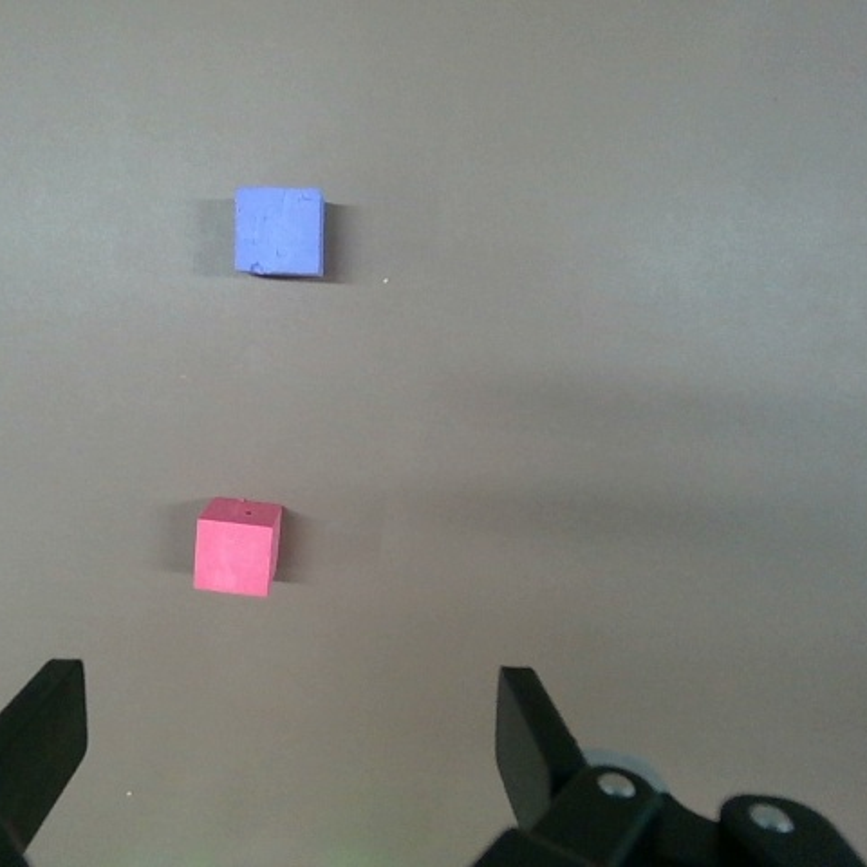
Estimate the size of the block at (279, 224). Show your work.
True size ≈ 6.0 cm
Edges: (279, 188), (279, 275)
Apparent size = 275 − 188 = 87 px
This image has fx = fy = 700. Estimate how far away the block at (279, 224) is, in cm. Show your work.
Distance from the camera = focal length × true size / apparent size = 700 × 6.0 / 87 = 48.3 cm
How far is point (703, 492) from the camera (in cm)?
58.5
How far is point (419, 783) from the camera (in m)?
0.649
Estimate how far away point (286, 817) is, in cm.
66.2
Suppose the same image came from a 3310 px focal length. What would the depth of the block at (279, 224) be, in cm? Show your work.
Distance from the camera = focal length × true size / apparent size = 3310 × 6.0 / 87 = 228.3 cm
